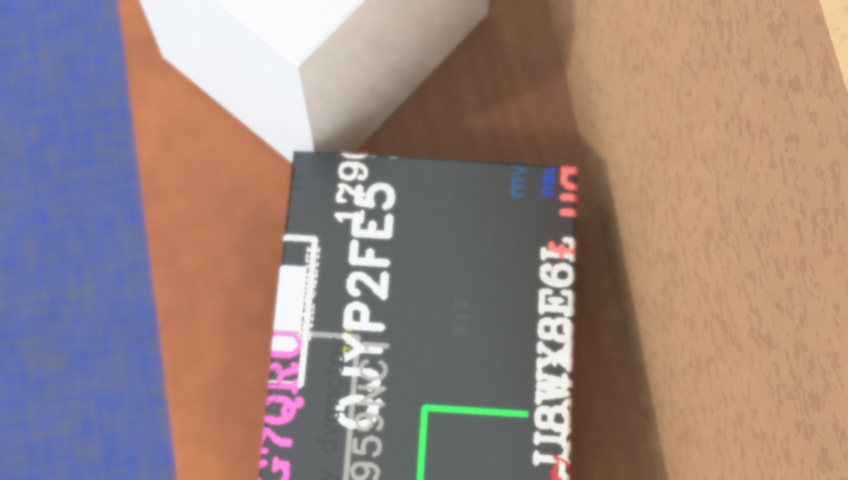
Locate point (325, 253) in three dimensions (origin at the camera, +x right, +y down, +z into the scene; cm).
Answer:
(-2.3, 0.3, 30.3)

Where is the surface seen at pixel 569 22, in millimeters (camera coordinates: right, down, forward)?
(38, -57, 336)

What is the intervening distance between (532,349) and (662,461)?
0.145 ft

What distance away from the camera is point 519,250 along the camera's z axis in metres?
0.303

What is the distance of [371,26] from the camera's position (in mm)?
294

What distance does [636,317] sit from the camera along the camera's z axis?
31.1 cm

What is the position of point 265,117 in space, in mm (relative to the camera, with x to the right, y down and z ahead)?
(-40, -31, 326)

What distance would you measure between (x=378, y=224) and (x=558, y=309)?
47 mm

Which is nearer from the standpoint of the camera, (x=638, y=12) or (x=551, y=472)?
(x=638, y=12)

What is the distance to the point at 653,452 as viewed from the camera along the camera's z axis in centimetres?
31.6

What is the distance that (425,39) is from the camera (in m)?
0.330

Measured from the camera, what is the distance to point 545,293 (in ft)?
0.984

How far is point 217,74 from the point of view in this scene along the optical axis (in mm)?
327

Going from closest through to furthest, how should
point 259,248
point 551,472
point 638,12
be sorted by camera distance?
point 638,12 < point 551,472 < point 259,248

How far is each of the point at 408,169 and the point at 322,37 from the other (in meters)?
0.046

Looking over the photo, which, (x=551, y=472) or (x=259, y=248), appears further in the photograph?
(x=259, y=248)

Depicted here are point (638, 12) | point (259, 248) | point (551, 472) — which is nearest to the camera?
point (638, 12)

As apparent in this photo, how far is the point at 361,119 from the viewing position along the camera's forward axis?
331 millimetres

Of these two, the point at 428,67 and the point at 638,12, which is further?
the point at 428,67

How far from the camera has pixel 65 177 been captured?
1102 mm

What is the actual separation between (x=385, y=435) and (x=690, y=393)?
68mm

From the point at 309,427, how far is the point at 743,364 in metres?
0.105

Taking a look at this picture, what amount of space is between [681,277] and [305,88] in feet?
0.304
